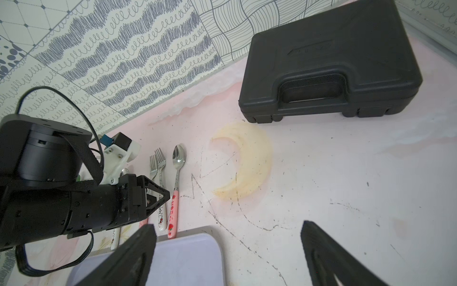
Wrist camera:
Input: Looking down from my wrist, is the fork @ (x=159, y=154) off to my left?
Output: Yes
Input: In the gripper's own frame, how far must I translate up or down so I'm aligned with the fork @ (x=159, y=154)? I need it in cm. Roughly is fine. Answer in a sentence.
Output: The up/down move of the end effector in its own frame that lines it up with the fork @ (x=159, y=154) is 13 centimetres down.
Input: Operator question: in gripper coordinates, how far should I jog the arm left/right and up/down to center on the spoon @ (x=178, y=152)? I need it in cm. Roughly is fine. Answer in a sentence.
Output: The in-plane displacement from the gripper axis to the spoon @ (x=178, y=152) amounts to 11 centimetres to the left and 10 centimetres down.
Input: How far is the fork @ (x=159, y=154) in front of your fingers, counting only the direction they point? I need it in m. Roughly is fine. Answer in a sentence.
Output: Projected onto the approach axis, the distance from the fingertips to the fork @ (x=159, y=154) comes to 0.30 metres.
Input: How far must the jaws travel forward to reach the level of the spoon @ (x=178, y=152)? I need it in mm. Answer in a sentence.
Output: In the pointing direction, the distance still to close between the jaws and the spoon @ (x=178, y=152) is 258 millimetres.
